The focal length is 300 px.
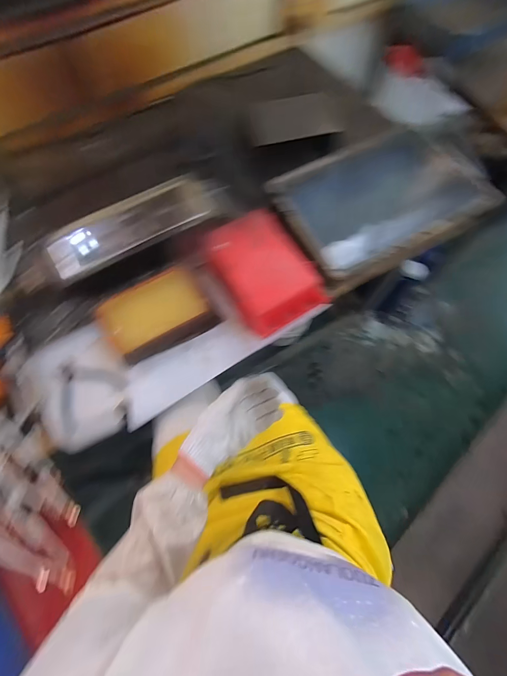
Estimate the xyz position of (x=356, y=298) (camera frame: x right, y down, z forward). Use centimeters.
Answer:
(43.8, -17.0, 128.9)

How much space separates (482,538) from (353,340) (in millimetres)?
831

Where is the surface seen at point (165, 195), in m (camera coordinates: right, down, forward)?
(-0.200, -0.324, 0.688)

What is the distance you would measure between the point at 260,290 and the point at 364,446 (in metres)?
1.066

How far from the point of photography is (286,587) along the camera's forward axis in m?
0.241

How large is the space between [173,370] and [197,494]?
0.269 meters

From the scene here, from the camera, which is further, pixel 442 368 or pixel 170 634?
pixel 442 368

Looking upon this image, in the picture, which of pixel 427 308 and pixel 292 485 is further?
pixel 427 308

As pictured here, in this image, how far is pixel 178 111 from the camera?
956 millimetres

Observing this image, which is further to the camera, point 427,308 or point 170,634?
point 427,308

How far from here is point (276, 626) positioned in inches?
8.32

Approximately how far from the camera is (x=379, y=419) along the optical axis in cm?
135.4

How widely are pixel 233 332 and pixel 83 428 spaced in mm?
340

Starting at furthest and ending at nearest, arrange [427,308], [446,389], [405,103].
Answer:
[427,308] → [446,389] → [405,103]

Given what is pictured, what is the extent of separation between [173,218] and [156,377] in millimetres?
358

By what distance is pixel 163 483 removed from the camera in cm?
40.1

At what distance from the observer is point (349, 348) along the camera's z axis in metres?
1.434

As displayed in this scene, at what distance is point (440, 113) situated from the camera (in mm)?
1118

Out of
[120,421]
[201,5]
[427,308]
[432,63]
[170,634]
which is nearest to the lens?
[170,634]

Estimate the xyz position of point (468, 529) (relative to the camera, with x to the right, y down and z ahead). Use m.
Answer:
(0.733, 0.653, 1.034)

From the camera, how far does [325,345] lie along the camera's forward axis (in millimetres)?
1427

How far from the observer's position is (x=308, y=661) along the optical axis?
19.2 cm

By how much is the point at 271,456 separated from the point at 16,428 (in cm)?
50.2
